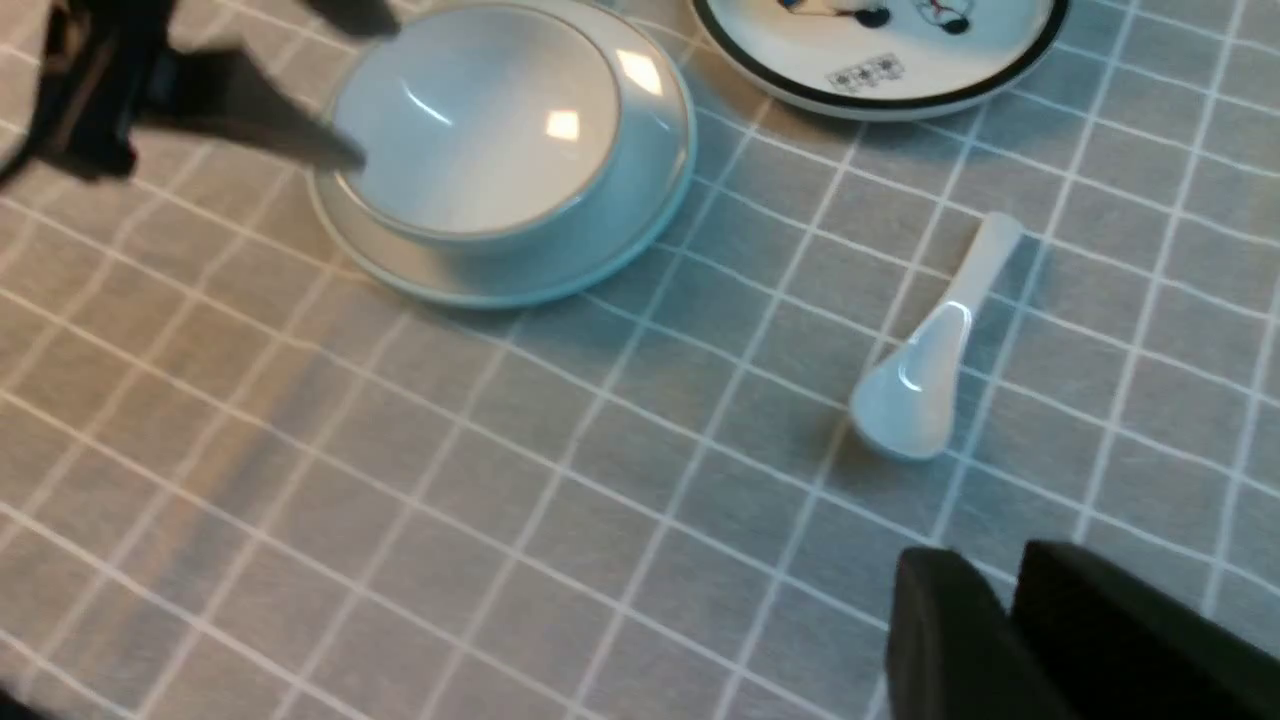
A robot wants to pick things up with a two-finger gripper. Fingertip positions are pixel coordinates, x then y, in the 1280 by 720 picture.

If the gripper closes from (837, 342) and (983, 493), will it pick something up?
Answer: Yes

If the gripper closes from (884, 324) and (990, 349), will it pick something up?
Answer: Yes

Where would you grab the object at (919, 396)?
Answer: [[894, 317], [989, 367]]

